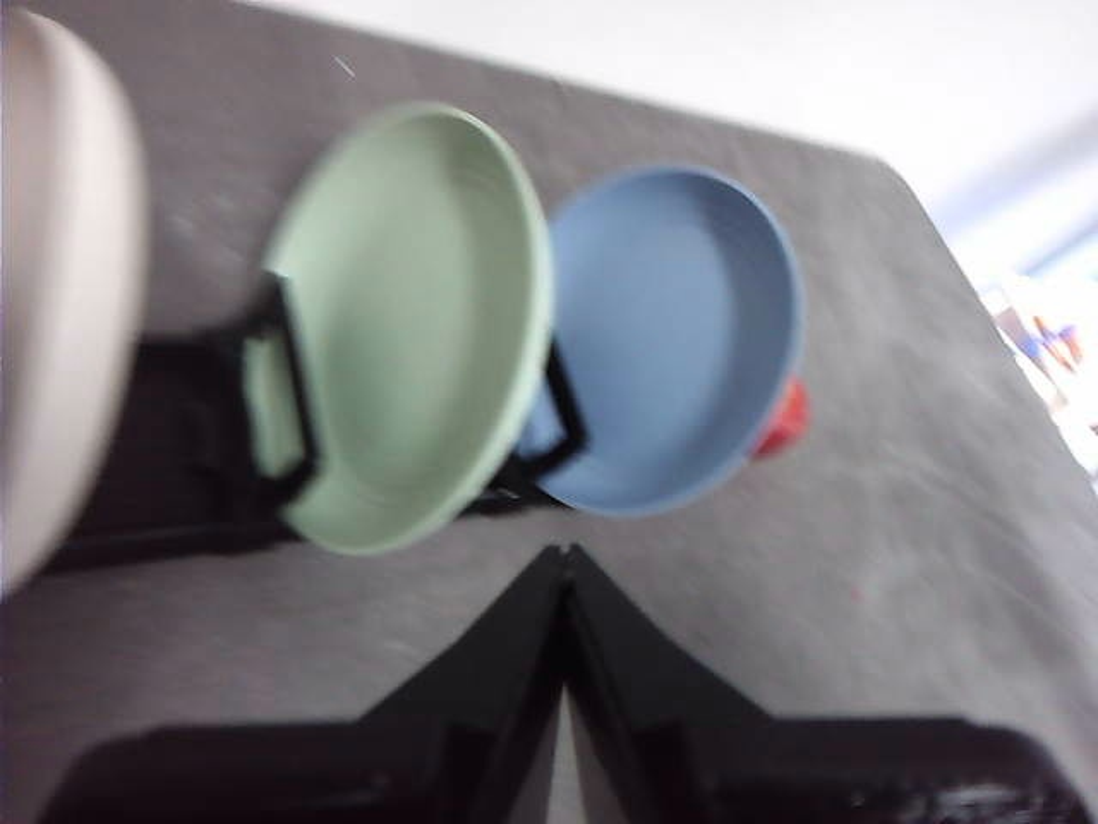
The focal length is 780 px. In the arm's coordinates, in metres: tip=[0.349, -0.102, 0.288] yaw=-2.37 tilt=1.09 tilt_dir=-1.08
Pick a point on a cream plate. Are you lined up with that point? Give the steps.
Cream plate: pixel (52, 292)
Going straight down, the gripper lands: below the picture
Offset right in the picture ≈ -0.104 m
Offset up in the picture ≈ 0.091 m
Picture right, in the arm's axes = (cos(yaw), sin(yaw)) = (cos(-2.37), sin(-2.37)) = (-0.717, -0.697)
Picture up, in the arm's axes = (-sin(yaw), cos(yaw)) = (0.697, -0.717)
Move = offset right × picture right + offset up × picture up = -0.104 × (-0.717, -0.697) + 0.091 × (0.697, -0.717) = (0.138, 0.007) m
New position = tip + move = (0.349, -0.102) + (0.138, 0.007) = (0.487, -0.095) m
Length of the move = √(0.138² + 0.007²) = 0.138 m
Lined up (within 0.02 m)? 0.138 ≥ 0.02, so no
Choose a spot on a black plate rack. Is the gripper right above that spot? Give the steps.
Black plate rack: pixel (191, 431)
Going straight down, the gripper lands: below the picture
Offset right in the picture ≈ -0.072 m
Offset up in the picture ≈ 0.177 m
Picture right, in the arm's axes = (cos(yaw), sin(yaw)) = (cos(-2.37), sin(-2.37)) = (-0.717, -0.697)
Picture up, in the arm's axes = (-sin(yaw), cos(yaw)) = (0.697, -0.717)
Move = offset right × picture right + offset up × picture up = -0.072 × (-0.717, -0.697) + 0.177 × (0.697, -0.717) = (0.175, -0.077) m
New position = tip + move = (0.349, -0.102) + (0.175, -0.077) = (0.524, -0.179) m
Length of the move = √(0.175² + (-0.077)²) = 0.191 m
Lined up (within 0.02 m)? 0.191 ≥ 0.02, so no
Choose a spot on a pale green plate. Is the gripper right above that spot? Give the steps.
Pale green plate: pixel (414, 316)
Going straight down, the gripper lands: below the picture
Offset right in the picture ≈ 0.004 m
Offset up in the picture ≈ 0.205 m
Picture right, in the arm's axes = (cos(yaw), sin(yaw)) = (cos(-2.37), sin(-2.37)) = (-0.717, -0.697)
Picture up, in the arm's axes = (-sin(yaw), cos(yaw)) = (0.697, -0.717)
Move = offset right × picture right + offset up × picture up = 0.004 × (-0.717, -0.697) + 0.205 × (0.697, -0.717) = (0.140, -0.150) m
New position = tip + move = (0.349, -0.102) + (0.140, -0.150) = (0.489, -0.252) m
Length of the move = √(0.140² + (-0.150)²) = 0.205 m
Lined up (within 0.02 m)? 0.205 ≥ 0.02, so no
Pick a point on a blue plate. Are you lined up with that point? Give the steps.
Blue plate: pixel (669, 335)
Going straight down, the gripper lands: below the picture
Offset right in the picture ≈ 0.153 m
Offset up in the picture ≈ 0.261 m
Picture right, in the arm's axes = (cos(yaw), sin(yaw)) = (cos(-2.37), sin(-2.37)) = (-0.717, -0.697)
Picture up, in the arm's axes = (-sin(yaw), cos(yaw)) = (0.697, -0.717)
Move = offset right × picture right + offset up × picture up = 0.153 × (-0.717, -0.697) + 0.261 × (0.697, -0.717) = (0.072, -0.294) m
New position = tip + move = (0.349, -0.102) + (0.072, -0.294) = (0.421, -0.396) m
Length of the move = √(0.072² + (-0.294)²) = 0.303 m
Lined up (within 0.02 m)? 0.303 ≥ 0.02, so no
